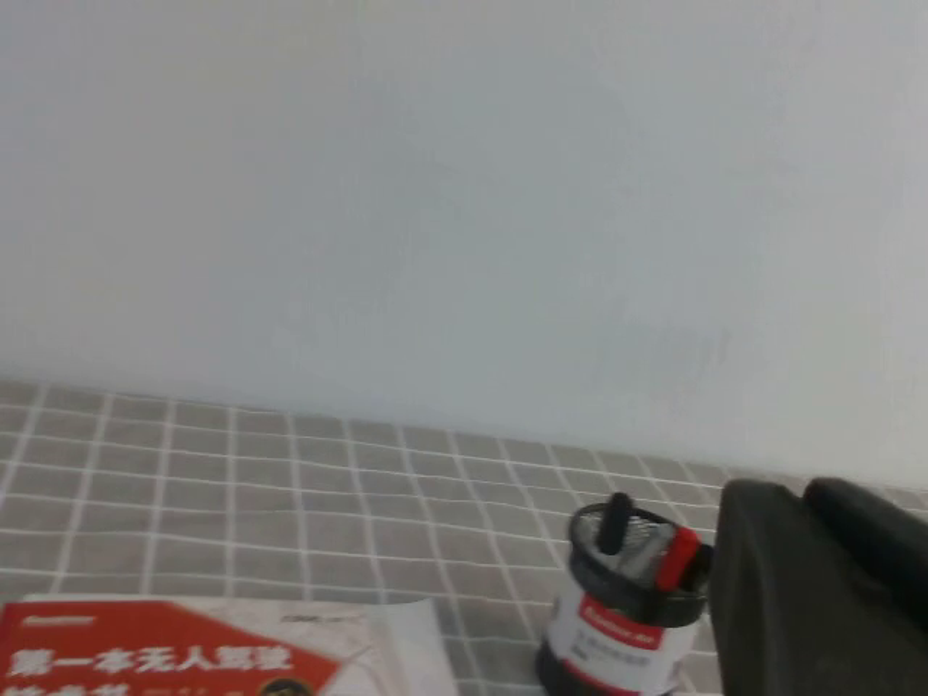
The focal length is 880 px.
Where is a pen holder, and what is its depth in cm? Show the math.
Location: (624, 608)
Edges: (561, 593), (696, 626)
Size in pixels = sqrt((696 - 561)^2 + (626 - 593)^2) = 139 px
Physical size ≈ 7.7 cm
Distance from the camera = focal length * physical size / size in pixels = 880 * 7.7 / 139 = 48.7 cm
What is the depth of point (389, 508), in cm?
67.5
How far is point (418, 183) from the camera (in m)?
0.709
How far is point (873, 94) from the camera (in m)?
0.750
